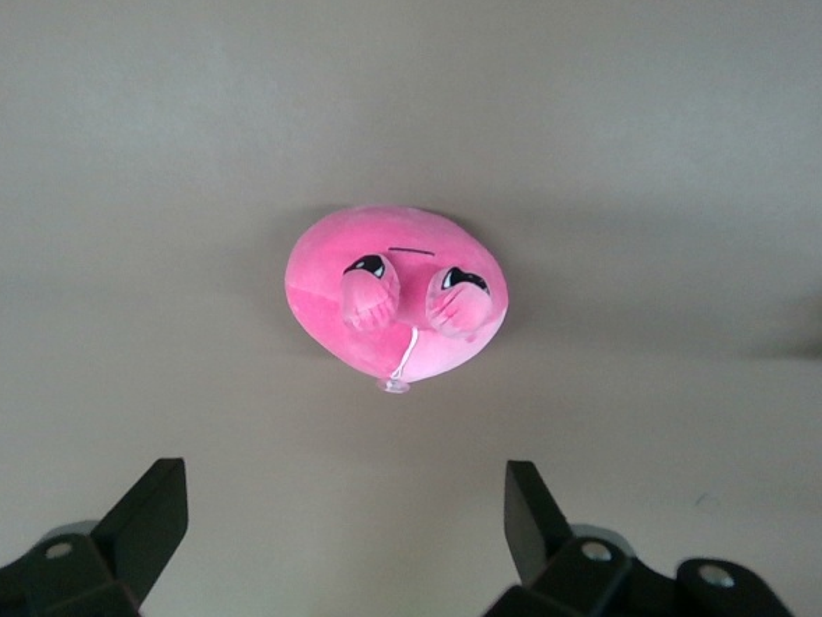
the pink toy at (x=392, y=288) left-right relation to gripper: right
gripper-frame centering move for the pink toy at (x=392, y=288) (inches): 0.7 to the right, 1.7 up
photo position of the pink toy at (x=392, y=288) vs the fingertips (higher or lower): higher
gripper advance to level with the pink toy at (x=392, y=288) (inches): 8.3
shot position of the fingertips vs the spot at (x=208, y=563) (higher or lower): higher
